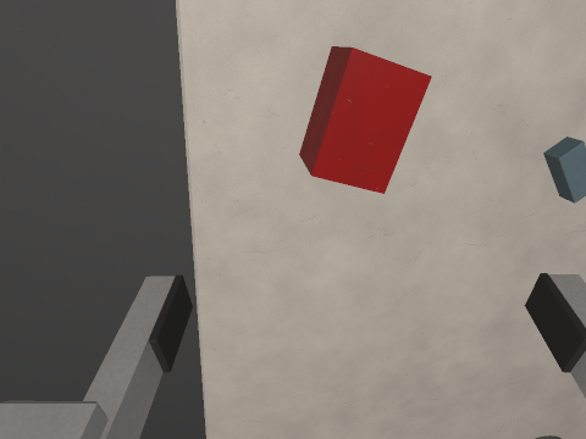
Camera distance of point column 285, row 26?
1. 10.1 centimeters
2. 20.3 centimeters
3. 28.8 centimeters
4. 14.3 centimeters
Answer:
2. 20.3 centimeters
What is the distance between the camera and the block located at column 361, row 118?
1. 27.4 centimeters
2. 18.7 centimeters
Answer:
2. 18.7 centimeters
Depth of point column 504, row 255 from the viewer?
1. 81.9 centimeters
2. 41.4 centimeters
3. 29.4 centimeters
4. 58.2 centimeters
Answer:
3. 29.4 centimeters
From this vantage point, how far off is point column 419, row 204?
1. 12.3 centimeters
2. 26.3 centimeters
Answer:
2. 26.3 centimeters
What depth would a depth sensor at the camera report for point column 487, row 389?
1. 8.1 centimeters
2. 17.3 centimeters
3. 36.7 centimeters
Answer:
3. 36.7 centimeters
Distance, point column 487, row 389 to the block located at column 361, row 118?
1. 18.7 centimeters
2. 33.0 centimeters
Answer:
2. 33.0 centimeters
